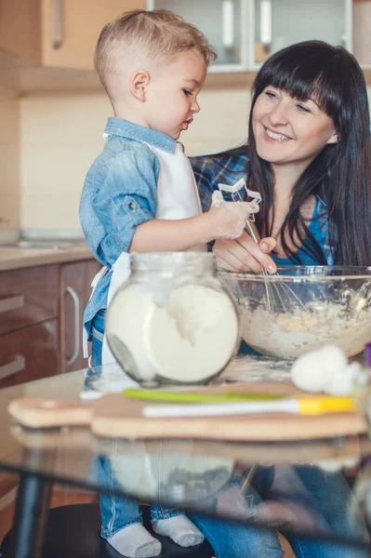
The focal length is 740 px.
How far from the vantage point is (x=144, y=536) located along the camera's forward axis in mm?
1049

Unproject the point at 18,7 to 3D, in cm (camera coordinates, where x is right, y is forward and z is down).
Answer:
(-65, 289, -106)

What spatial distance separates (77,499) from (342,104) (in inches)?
64.0

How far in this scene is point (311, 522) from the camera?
52 cm

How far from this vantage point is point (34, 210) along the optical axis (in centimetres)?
364

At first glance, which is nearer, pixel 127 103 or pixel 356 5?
pixel 127 103

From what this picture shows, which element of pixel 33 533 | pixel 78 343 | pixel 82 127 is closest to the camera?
pixel 33 533

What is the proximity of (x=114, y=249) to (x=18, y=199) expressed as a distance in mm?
2500

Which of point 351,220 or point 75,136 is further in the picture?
point 75,136

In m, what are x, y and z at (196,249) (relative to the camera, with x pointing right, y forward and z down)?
(0.02, 1.29, -0.05)

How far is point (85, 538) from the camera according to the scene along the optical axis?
1.08m

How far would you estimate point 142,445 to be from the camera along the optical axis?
639 mm

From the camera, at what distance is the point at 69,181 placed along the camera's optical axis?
3.62 m

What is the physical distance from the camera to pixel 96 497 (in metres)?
1.91

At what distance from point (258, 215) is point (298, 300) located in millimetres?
747

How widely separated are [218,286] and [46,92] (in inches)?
121

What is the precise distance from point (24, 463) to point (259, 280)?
1.49 feet

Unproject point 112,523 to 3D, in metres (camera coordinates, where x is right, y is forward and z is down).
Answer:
(-0.10, 1.06, 0.35)

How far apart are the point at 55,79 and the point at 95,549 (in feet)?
9.00

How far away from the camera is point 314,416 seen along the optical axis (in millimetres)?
670

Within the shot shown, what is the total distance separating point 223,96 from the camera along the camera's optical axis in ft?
11.5

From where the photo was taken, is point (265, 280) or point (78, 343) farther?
point (78, 343)

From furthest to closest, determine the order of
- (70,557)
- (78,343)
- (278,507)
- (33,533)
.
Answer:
(78,343)
(70,557)
(33,533)
(278,507)
